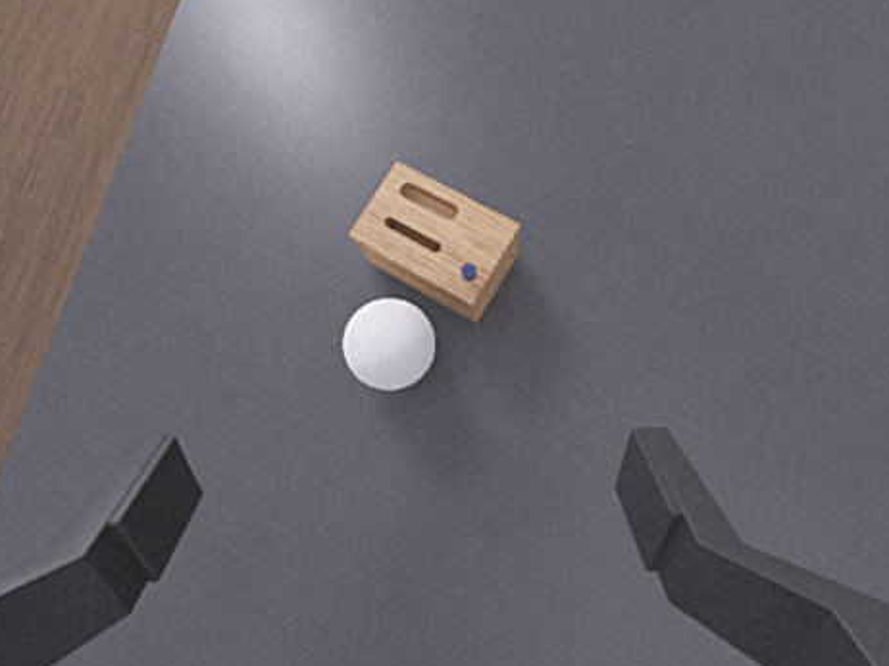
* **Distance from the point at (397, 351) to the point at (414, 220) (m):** 0.08
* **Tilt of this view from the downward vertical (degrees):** 12
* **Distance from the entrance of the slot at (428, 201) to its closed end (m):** 0.01
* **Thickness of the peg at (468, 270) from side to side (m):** 0.01
